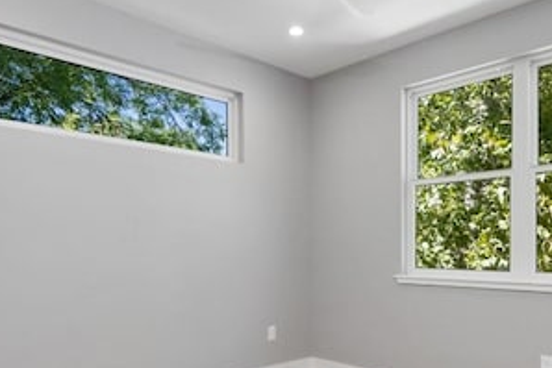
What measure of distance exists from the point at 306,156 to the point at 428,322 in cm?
180

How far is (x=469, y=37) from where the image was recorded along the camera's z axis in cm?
347

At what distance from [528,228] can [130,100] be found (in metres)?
2.69

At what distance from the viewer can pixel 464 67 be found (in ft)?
11.4

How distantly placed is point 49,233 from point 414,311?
2460mm

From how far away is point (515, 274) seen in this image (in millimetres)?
3047

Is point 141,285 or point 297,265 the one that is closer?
point 141,285

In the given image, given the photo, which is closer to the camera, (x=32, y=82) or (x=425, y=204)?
(x=32, y=82)

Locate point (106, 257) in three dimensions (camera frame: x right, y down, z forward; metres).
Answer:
(-1.04, 0.48, 3.15)

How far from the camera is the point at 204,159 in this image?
12.3 ft

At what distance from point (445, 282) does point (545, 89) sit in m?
1.36

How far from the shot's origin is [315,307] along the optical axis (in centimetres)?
430

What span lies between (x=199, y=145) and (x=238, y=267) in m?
0.96

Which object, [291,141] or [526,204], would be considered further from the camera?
[291,141]

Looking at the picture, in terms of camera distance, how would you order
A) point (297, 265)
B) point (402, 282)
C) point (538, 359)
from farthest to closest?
point (297, 265) → point (402, 282) → point (538, 359)

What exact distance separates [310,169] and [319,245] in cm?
68

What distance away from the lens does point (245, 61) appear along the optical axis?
413 centimetres

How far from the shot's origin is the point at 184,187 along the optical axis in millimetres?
3610

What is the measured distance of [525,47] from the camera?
3150mm

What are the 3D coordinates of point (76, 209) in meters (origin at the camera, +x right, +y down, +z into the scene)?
(-1.17, 0.18, 3.07)

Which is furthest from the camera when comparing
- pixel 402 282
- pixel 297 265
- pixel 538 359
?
pixel 297 265

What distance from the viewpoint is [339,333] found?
4.05m

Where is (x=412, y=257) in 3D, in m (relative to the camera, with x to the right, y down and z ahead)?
(1.03, 0.57, 3.70)
